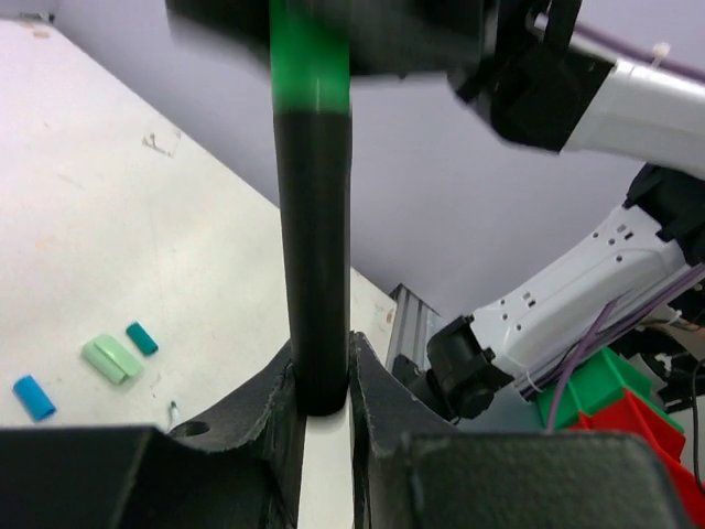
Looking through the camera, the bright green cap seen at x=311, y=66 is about 85 millimeters away.
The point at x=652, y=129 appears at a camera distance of 272 millimeters.
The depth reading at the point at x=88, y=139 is 523 millimeters.
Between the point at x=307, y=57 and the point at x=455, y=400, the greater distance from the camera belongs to the point at x=455, y=400.
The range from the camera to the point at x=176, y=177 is 585 millimeters.
